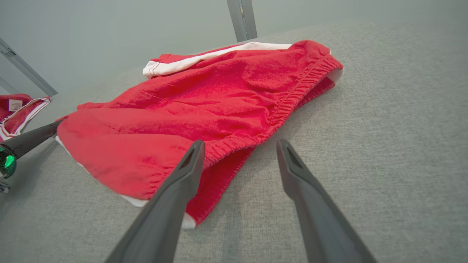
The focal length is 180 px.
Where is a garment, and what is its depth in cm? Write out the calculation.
Position in the image: (204, 110)
Edge pixels: (113, 190), (257, 42)
Apparent span = √((257 - 113)² + (190 - 42)²) = 206 px
Physical span ≈ 24.4 cm
Distance = focal length × physical span / apparent span = 180 × 24.4 / 206 = 21.3 cm
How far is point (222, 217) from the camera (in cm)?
13.4
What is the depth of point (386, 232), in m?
0.104
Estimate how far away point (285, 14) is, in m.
0.576
